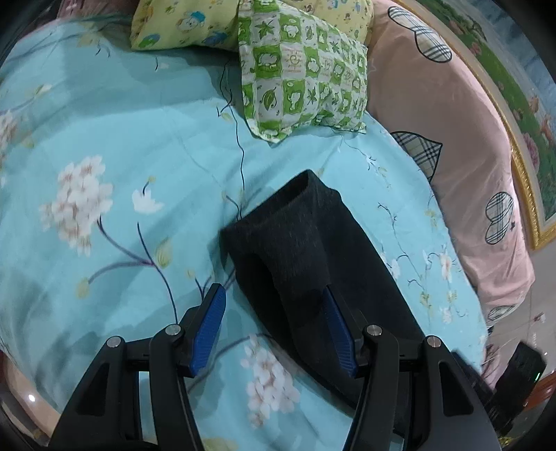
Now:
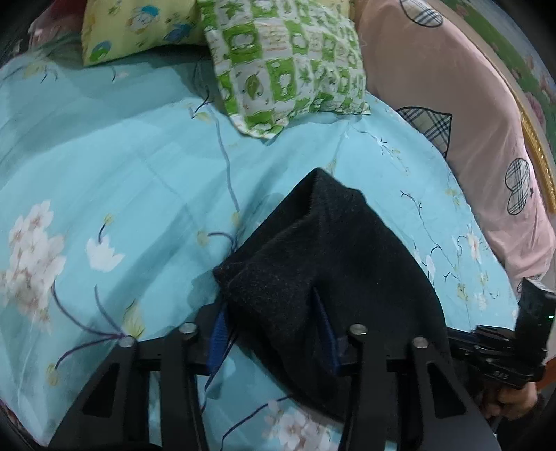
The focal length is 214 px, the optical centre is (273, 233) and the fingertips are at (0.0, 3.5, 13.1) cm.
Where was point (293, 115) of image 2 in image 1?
[297, 126]
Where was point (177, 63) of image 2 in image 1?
[209, 64]
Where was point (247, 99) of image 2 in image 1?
[263, 108]
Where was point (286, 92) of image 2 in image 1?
[294, 107]
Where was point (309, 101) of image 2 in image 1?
[311, 116]
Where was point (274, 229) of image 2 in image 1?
[267, 211]
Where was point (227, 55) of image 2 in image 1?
[253, 69]
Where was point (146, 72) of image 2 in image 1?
[183, 68]
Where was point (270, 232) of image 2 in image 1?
[265, 213]
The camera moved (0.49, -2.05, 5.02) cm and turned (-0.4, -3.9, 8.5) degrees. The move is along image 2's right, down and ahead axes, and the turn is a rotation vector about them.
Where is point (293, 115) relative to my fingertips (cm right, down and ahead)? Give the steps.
Same point in image 1: (297, 126)
Lens distortion: too large to triangulate
Depth by eye ≈ 22.3 cm
Right of the camera ≈ 2.4 cm
Down from the camera ≈ -13.8 cm
From the fingertips = (right, down, depth) − fingertips = (2.4, -13.8, 22.3) − (0.0, 3.5, 13.1) = (2.4, -17.3, 9.2) cm
Between the fingers? no
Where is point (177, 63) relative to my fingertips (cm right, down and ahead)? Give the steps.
Same point in image 1: (209, 64)
Lens distortion: too large to triangulate
Depth by eye ≈ 17.0 cm
Right of the camera ≈ -11.2 cm
Down from the camera ≈ -19.7 cm
From the fingertips = (right, down, depth) − fingertips = (-11.2, -19.7, 17.0) − (0.0, 3.5, 13.1) = (-11.2, -23.2, 3.9) cm
Between the fingers? no
